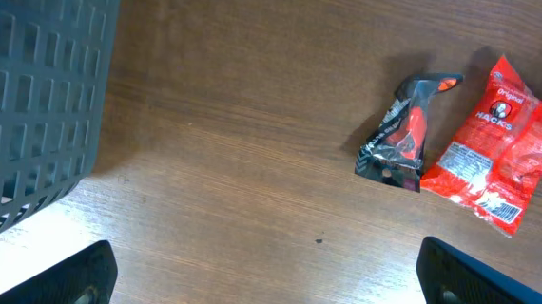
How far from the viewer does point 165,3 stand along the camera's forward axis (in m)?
0.350

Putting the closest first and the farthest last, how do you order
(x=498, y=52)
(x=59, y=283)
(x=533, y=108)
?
1. (x=59, y=283)
2. (x=533, y=108)
3. (x=498, y=52)

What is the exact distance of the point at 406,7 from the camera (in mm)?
340

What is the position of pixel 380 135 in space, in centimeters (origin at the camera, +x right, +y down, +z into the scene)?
(12.1, -1.8, 34.0)

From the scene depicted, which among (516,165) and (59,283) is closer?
(59,283)

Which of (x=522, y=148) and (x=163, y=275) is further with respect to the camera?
(x=163, y=275)

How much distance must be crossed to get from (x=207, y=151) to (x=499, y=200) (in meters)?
0.321

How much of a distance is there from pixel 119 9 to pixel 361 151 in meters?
0.322

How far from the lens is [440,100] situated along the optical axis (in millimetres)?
349

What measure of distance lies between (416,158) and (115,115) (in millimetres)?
351

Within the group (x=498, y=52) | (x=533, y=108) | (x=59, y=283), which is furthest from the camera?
(x=498, y=52)

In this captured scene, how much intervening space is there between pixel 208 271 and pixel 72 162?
0.197 metres

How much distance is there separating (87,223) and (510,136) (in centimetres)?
48.8

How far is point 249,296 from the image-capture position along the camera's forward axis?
382 millimetres

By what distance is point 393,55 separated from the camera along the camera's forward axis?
1.136 ft

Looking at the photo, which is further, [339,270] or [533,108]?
[339,270]

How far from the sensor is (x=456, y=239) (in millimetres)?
364

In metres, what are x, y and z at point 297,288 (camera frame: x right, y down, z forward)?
(0.032, 0.167, 0.379)

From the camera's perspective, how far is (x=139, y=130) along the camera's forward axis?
14.41 inches

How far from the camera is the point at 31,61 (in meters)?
0.222

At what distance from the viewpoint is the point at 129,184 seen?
0.373 metres

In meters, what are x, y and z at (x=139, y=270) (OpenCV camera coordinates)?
(-0.164, 0.148, 0.385)

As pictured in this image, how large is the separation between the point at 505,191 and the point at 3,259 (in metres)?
0.597
